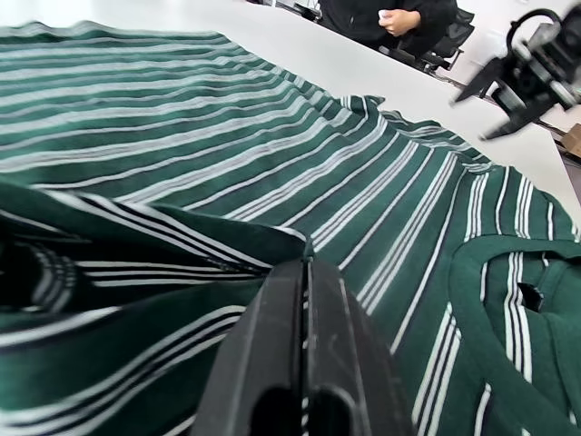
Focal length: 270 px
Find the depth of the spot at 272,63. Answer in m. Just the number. 0.387
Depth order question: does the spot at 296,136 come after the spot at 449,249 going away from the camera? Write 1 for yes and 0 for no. 1
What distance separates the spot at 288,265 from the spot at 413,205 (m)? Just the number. 0.166
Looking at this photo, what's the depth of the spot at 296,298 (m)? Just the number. 0.068
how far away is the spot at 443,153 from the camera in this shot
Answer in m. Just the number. 0.290
